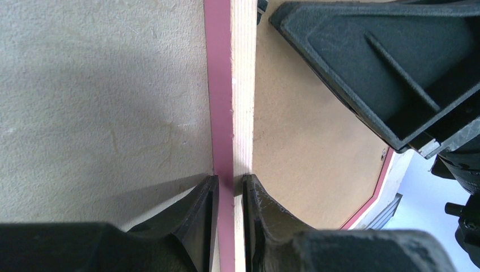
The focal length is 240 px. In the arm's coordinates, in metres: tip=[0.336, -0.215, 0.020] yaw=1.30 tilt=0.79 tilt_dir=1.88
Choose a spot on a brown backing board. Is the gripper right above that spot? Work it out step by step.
Brown backing board: pixel (317, 149)
Going straight down, the gripper lands at: (231, 179)
Gap right in the image: about 0.113 m
Gap up in the image: about -0.022 m (measured parallel to the ground, though from here the point appears above the landing spot)
Image right, in the arm's axes = (cos(yaw), sin(yaw)) = (cos(1.30), sin(1.30)) = (0.267, 0.964)
Image up, in the arm's axes = (-sin(yaw), cos(yaw)) = (-0.964, 0.267)
Move = gap right * image right + gap up * image up = 0.113 * (0.267, 0.964) + (-0.022) * (-0.964, 0.267) = (0.051, 0.103) m
Goal = tip + move = (0.336, -0.215) + (0.051, 0.103) = (0.387, -0.112) m
Length of the move = sqrt(0.051^2 + 0.103^2) = 0.115 m
Lined up (within 0.02 m)? 0.115 >= 0.02, so no
